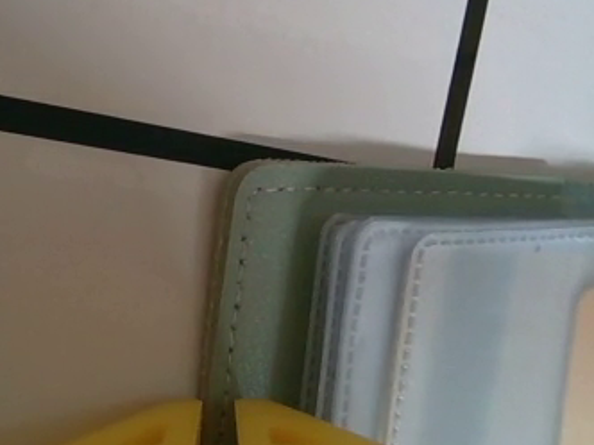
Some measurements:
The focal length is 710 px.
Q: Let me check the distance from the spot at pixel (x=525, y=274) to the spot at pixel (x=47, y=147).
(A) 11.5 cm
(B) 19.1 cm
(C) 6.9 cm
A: C
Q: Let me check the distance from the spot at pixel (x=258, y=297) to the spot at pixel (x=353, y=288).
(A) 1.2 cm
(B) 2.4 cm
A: A
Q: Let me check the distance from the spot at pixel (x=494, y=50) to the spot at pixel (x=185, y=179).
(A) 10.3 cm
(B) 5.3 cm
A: B
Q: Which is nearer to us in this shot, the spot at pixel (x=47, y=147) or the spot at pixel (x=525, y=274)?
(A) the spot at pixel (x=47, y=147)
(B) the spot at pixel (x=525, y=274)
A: A
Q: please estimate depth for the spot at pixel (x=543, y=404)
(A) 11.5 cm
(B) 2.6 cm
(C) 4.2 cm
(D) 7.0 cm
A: A
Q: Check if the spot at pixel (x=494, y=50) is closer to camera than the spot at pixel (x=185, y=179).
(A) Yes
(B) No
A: B
